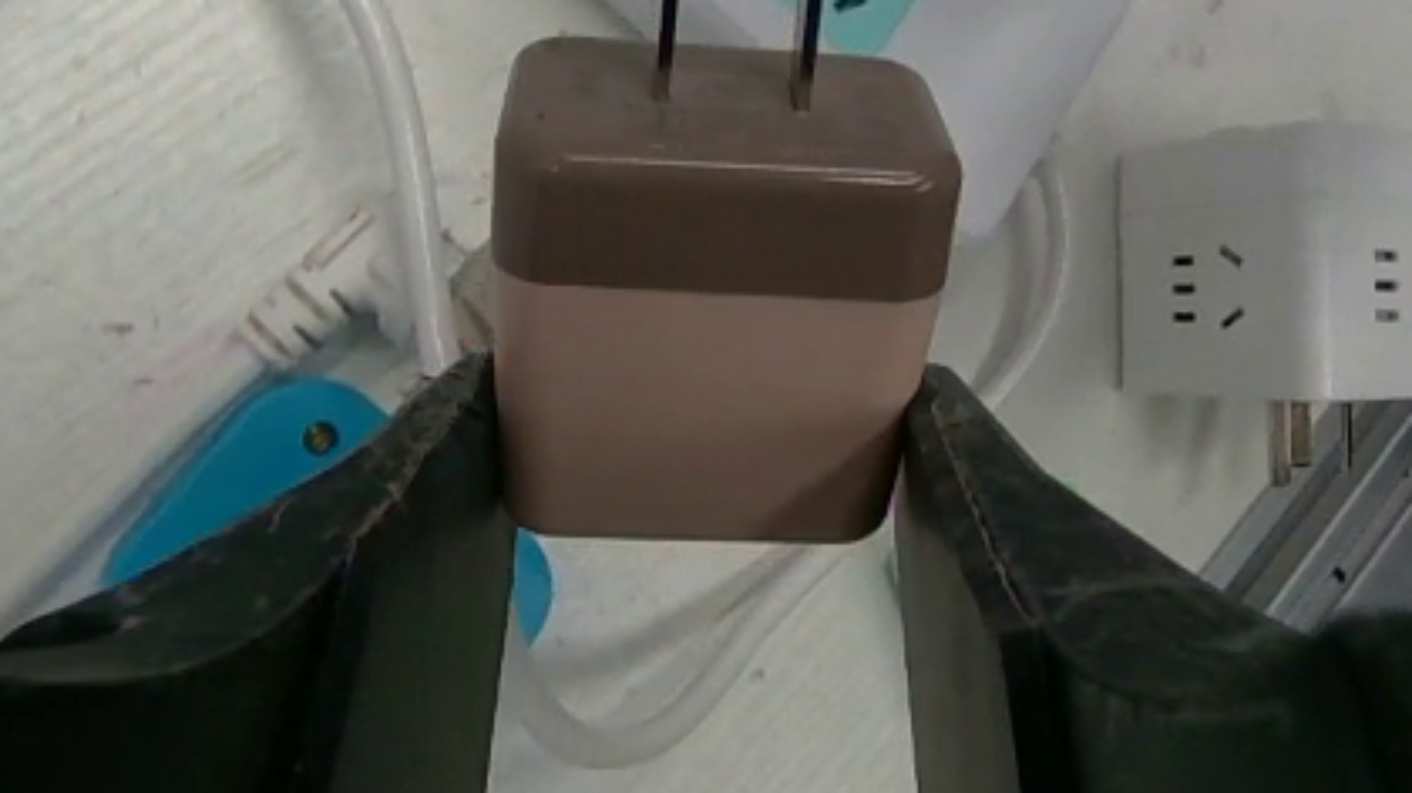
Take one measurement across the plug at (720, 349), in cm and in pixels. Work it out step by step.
True size ≈ 4.8 cm
Edge pixels: (714, 539), (730, 49)
Size in the image = √((730 - 714)² + (539 - 49)²) = 490 px
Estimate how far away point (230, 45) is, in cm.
23.1
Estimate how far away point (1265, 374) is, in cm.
27.8
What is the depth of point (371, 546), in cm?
9.0
